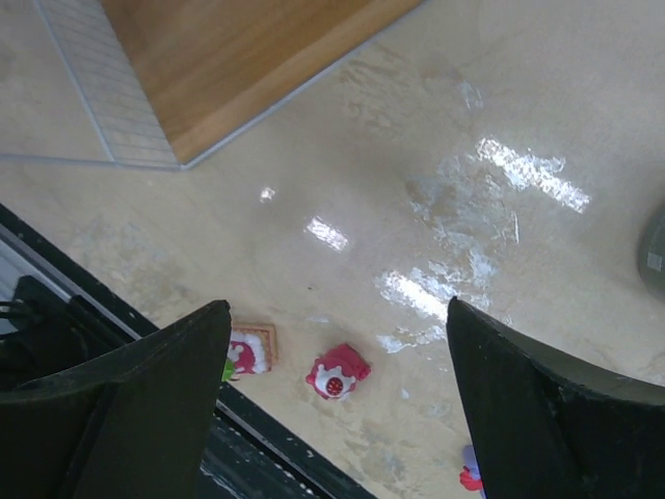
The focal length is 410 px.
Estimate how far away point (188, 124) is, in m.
0.372
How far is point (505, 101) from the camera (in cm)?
29.9
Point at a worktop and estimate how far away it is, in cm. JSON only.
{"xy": [561, 94], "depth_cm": 28.7}
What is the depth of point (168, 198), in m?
0.404
